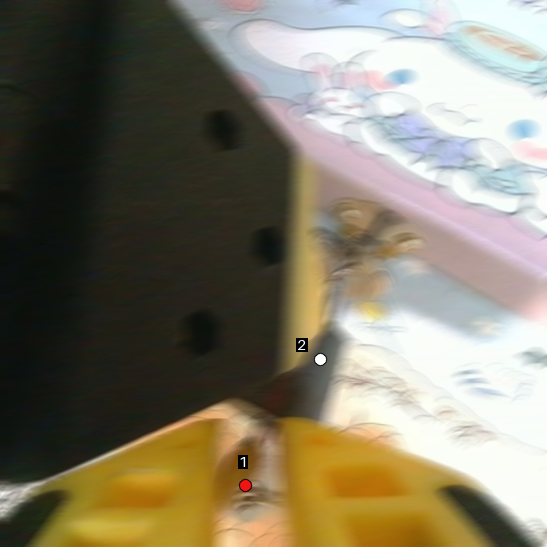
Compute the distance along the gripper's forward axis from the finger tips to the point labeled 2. 1.2 cm
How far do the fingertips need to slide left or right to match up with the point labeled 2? right: 1.6 cm
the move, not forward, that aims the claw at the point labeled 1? left: 0.1 cm / down: 0.5 cm
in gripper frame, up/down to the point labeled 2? up: 1.2 cm
